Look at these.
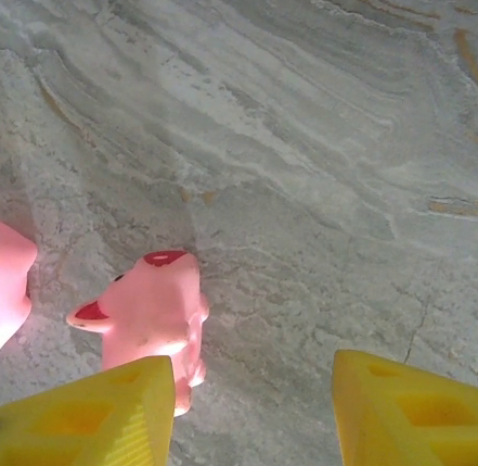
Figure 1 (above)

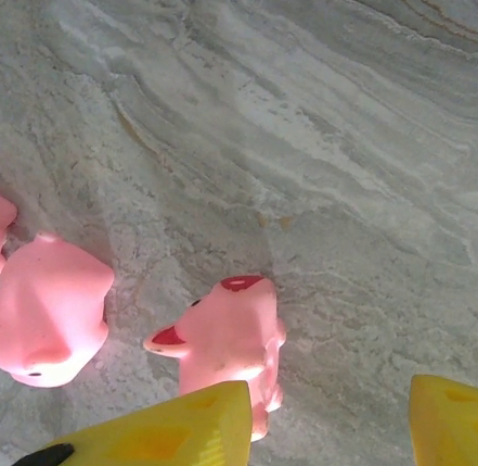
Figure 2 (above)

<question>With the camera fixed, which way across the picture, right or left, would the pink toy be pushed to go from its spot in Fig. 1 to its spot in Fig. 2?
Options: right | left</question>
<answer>right</answer>
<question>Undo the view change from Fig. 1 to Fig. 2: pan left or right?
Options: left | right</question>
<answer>right</answer>
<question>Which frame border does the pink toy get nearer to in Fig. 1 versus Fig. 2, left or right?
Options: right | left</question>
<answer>left</answer>
